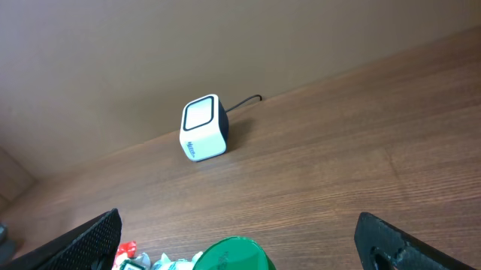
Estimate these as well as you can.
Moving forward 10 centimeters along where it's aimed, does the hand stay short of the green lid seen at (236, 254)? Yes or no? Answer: No.
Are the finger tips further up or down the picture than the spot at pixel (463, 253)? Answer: Up.
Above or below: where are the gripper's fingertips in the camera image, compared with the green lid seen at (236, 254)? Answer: Above.
